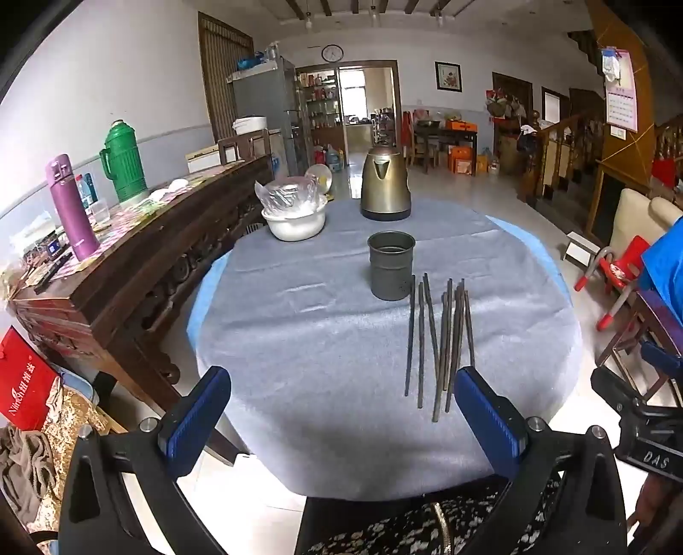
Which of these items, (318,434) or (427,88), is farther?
(427,88)

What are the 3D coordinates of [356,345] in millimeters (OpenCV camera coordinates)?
(21, 70, 341)

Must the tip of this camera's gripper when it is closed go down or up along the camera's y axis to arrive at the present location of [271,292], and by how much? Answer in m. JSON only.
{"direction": "up", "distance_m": 0.035}

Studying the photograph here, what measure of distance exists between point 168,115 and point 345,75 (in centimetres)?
323.4

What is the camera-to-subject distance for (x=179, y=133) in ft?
5.51

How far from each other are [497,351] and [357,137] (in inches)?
182.14

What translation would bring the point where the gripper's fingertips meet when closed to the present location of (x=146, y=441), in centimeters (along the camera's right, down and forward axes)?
(-6.1, 1.2, -7.6)

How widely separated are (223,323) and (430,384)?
11.85 inches

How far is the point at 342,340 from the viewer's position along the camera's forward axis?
13.71 inches

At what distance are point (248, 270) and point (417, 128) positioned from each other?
420.1cm

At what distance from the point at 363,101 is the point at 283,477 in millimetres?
4838

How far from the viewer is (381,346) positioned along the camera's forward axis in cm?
34.1

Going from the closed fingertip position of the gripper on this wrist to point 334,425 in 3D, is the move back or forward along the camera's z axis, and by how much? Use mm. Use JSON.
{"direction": "forward", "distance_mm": 122}

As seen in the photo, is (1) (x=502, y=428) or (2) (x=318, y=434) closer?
(1) (x=502, y=428)

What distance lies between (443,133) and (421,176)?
100.8cm

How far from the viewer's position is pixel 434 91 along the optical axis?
320.3cm

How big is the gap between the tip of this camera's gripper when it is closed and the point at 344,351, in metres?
0.21

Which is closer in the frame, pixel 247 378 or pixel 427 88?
pixel 247 378

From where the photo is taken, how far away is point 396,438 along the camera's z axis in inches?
9.38

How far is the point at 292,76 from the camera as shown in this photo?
8.261ft

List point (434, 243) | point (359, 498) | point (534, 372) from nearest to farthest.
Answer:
point (359, 498), point (534, 372), point (434, 243)

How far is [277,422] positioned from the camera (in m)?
0.25

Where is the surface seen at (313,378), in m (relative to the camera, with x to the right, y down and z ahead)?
(-0.032, 0.102, 0.301)

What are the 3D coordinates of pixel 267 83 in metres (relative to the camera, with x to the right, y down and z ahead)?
(-0.853, -2.443, 2.230)

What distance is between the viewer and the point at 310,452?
0.23 metres

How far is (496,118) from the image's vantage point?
315.1 cm

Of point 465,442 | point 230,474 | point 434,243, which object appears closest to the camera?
point 465,442
